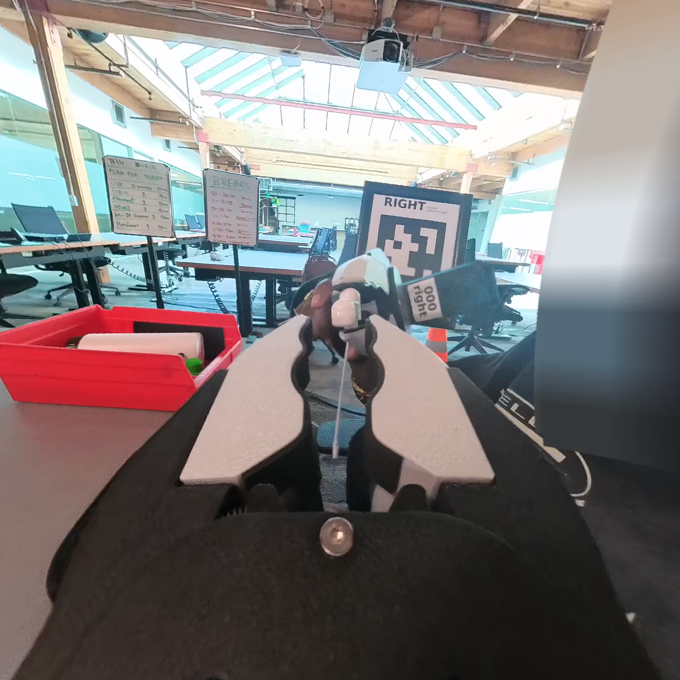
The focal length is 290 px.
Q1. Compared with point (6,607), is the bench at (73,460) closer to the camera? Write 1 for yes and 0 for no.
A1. 0

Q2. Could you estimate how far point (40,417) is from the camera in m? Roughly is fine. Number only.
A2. 0.4

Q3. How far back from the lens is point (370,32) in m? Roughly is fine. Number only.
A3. 2.9

